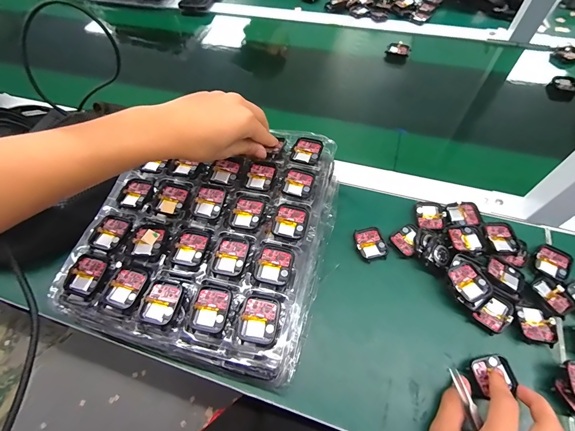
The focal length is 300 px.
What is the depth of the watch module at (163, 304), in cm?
30.0
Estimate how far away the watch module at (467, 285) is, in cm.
34.2
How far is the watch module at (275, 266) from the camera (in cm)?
31.4
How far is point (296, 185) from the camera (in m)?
0.363
